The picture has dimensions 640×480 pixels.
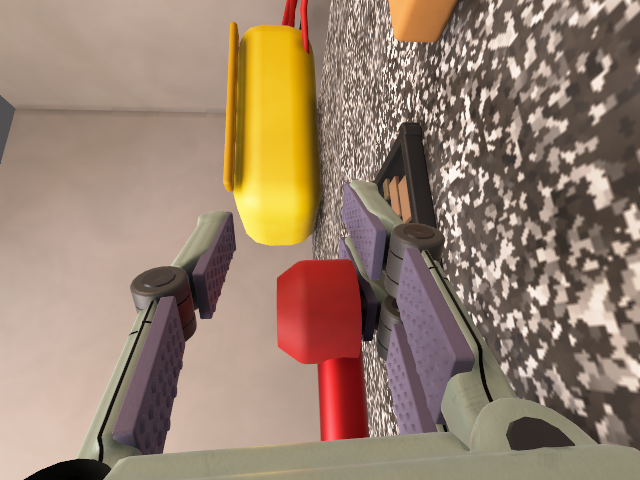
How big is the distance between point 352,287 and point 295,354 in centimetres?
2.8

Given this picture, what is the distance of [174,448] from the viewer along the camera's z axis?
1496 mm

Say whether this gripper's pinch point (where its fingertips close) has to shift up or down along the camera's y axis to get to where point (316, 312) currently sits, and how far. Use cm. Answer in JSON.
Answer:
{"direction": "down", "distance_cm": 1.9}

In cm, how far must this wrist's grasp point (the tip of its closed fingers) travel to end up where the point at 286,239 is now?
85.0

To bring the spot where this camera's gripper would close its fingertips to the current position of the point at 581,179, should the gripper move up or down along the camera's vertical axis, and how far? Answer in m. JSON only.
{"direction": "up", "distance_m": 0.023}

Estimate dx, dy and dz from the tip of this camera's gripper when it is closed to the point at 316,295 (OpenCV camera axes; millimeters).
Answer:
(11, 14, -29)

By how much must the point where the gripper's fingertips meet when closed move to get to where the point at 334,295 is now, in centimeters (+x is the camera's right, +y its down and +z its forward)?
(1.7, 1.4, -2.8)

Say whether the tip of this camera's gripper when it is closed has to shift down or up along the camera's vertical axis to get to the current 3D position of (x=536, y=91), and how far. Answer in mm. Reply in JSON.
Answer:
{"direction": "up", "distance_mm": 61}

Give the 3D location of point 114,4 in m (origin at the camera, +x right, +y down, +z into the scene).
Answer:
(-0.870, -0.997, 1.388)

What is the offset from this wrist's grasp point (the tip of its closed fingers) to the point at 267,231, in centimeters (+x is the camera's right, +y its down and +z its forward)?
(-13.2, -2.7, 76.9)

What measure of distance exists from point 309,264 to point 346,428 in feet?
0.169

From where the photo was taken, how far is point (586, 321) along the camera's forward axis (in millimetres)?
108

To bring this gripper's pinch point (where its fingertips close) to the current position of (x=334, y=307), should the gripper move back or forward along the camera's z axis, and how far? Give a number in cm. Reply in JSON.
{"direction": "back", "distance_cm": 3.0}

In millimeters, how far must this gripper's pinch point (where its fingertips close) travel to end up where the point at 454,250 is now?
109

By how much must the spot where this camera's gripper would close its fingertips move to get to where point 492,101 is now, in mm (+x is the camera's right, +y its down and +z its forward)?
(93, -68, 24)

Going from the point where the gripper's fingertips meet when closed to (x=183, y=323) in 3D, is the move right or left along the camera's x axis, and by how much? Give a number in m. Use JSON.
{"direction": "left", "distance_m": 0.027}

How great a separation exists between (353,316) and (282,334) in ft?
0.076

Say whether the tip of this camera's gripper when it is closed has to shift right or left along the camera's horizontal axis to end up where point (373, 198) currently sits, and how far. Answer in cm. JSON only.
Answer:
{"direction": "right", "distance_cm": 3.1}

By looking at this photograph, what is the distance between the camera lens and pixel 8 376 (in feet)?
4.989

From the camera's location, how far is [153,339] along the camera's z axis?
0.239ft
